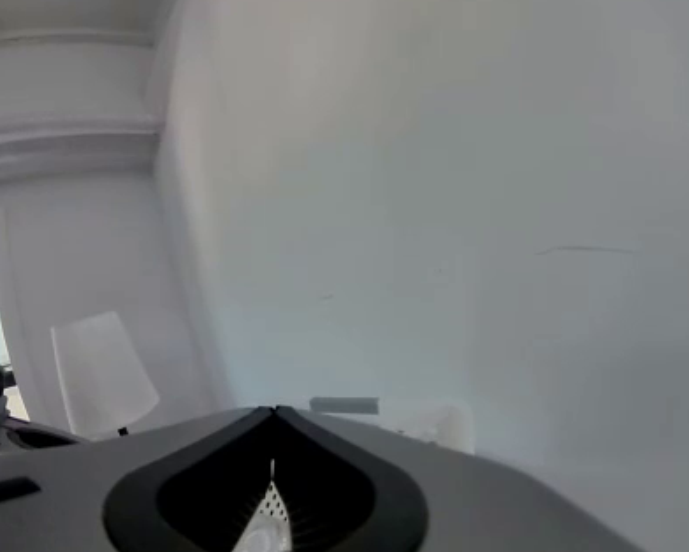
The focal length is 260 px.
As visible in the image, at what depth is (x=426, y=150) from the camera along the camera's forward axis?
0.365m

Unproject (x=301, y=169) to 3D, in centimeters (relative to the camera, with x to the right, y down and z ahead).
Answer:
(-8.3, -22.1, 52.5)

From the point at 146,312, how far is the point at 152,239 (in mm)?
449

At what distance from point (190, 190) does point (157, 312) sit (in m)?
0.829

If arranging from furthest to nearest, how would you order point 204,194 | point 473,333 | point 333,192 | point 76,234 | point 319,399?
point 76,234 → point 204,194 → point 333,192 → point 473,333 → point 319,399

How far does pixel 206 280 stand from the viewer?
1.014 meters

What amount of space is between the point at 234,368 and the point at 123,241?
3.415 ft

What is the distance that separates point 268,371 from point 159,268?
1.089 metres

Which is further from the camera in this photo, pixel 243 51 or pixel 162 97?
pixel 162 97

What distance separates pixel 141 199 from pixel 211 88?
1035 mm

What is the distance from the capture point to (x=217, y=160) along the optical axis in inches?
29.66

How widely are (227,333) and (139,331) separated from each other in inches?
29.39

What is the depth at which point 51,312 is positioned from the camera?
33.91 inches

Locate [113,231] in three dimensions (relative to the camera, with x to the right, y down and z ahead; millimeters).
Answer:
(-1320, -276, 1162)

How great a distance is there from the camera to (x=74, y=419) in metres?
0.229

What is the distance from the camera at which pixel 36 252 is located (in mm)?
821

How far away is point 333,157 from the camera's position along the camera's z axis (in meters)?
0.469

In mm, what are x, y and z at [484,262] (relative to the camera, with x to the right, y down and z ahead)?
(187, -18, 350)

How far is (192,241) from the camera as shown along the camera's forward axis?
1038 mm

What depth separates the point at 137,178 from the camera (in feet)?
4.235

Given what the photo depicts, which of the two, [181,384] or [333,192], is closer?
[333,192]

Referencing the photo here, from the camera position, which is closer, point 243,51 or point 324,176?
point 324,176

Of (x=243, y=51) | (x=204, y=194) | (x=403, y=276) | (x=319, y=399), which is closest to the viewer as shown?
(x=319, y=399)
